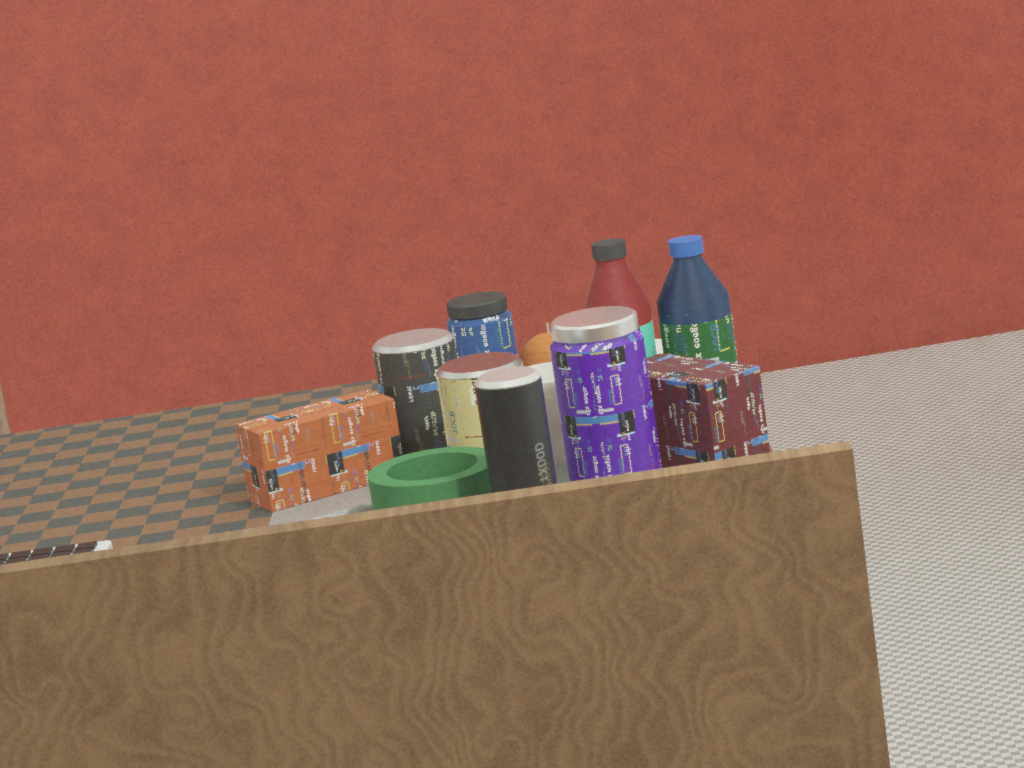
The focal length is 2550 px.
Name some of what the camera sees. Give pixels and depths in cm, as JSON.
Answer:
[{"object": "can", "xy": [515, 429], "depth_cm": 197.9}]

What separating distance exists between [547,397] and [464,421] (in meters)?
0.10

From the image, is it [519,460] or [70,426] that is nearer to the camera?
[519,460]

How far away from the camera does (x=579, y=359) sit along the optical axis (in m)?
2.05

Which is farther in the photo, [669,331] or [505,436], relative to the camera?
[669,331]

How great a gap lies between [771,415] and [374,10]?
1228 mm

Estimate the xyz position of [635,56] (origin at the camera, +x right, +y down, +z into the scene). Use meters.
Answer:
(0.272, -0.722, 5.615)

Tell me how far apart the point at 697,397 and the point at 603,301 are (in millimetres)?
149

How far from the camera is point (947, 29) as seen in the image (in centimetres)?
566.9

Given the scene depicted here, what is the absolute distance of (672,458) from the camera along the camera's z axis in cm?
214.5

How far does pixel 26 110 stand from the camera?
217.05 inches

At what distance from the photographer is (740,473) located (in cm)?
166.3

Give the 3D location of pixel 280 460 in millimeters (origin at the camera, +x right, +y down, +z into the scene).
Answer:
(-200, 66, 2198)

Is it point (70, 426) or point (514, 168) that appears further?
point (514, 168)

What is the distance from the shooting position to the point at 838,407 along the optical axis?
542.7 centimetres

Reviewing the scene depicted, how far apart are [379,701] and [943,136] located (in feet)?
13.89

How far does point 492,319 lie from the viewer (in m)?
2.40

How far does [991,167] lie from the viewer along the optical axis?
5750mm
